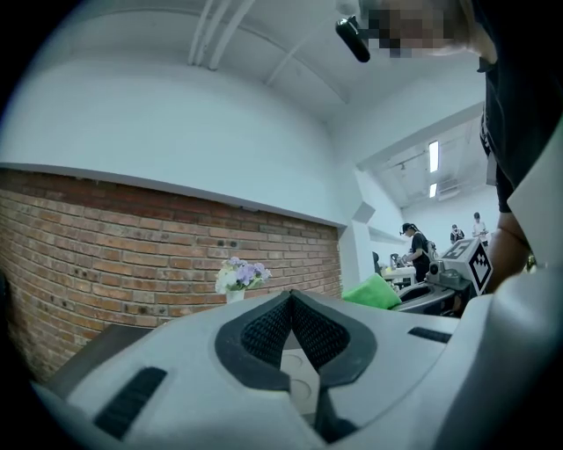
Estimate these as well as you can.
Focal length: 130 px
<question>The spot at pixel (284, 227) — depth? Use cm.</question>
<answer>From the lens, the spot at pixel (284, 227) is about 97.0 cm away.</answer>
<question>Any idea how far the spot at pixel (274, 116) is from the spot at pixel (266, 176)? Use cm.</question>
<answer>The segment joining the spot at pixel (274, 116) and the spot at pixel (266, 176) has a length of 75.5 cm.</answer>
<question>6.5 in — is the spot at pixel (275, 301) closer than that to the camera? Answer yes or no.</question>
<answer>Yes.</answer>
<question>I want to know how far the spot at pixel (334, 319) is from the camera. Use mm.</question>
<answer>Measured from the camera, the spot at pixel (334, 319) is 63 mm away.</answer>
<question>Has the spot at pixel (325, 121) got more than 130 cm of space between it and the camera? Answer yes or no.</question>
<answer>Yes.</answer>
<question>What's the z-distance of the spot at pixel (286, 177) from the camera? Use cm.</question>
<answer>Measured from the camera, the spot at pixel (286, 177) is 91.8 cm away.</answer>
